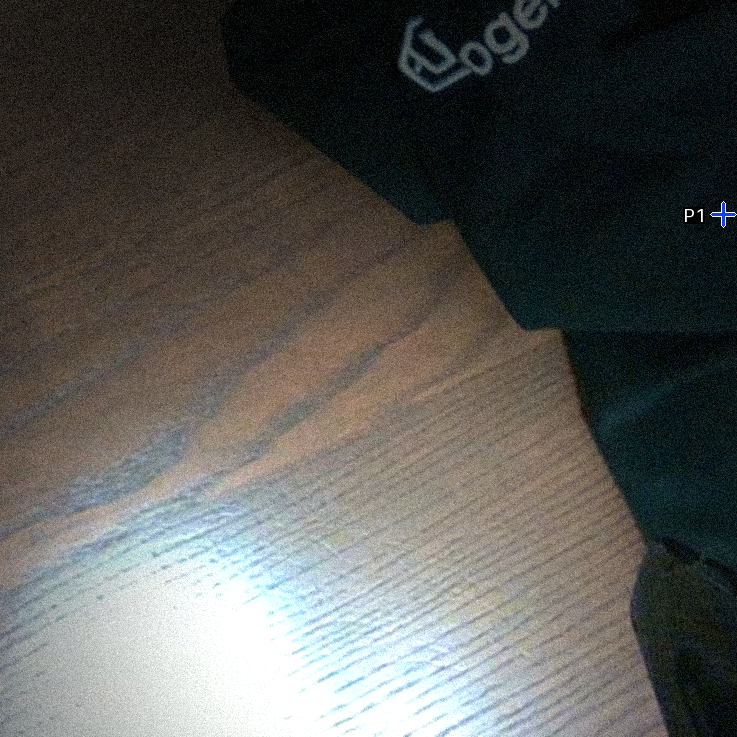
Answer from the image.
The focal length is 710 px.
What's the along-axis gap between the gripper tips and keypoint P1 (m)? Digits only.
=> 0.134
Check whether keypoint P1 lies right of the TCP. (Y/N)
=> Y.
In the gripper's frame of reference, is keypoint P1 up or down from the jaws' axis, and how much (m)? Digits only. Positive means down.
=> -0.020
